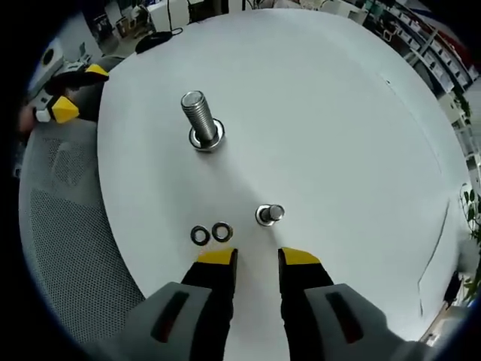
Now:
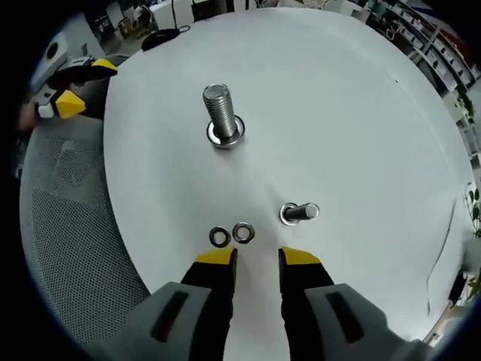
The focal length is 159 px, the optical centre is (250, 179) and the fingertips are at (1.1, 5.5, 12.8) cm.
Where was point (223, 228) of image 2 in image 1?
[203, 227]
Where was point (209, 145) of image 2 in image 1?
[191, 148]
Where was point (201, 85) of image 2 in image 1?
[188, 89]
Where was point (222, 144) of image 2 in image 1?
[203, 147]
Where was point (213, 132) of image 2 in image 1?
[195, 136]
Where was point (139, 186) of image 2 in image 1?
[129, 187]
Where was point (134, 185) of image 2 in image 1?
[125, 186]
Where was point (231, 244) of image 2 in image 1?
[210, 242]
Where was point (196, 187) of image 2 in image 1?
[180, 188]
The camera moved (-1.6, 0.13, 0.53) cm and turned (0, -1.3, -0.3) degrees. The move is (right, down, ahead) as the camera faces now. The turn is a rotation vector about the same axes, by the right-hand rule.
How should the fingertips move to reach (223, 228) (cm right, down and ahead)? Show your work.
In image 1: (203, 227)
Lens distortion: too large to triangulate
Depth ≈ 13.8 cm
Right of the camera ≈ -2.5 cm
Down from the camera ≈ 4.5 cm
From the fingertips = (right, down, depth) − fingertips = (-2.5, 4.5, 13.8) − (1.1, 5.5, 12.8) = (-3.6, -1.0, 1.0) cm
Between the fingers? maybe
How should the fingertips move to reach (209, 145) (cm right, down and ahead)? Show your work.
In image 1: (191, 148)
Lens distortion: too large to triangulate
Depth ≈ 15.9 cm
Right of the camera ≈ -4.3 cm
Down from the camera ≈ -3.5 cm
From the fingertips = (right, down, depth) − fingertips = (-4.3, -3.5, 15.9) − (1.1, 5.5, 12.8) = (-5.4, -9.0, 3.1) cm
Between the fingers? no
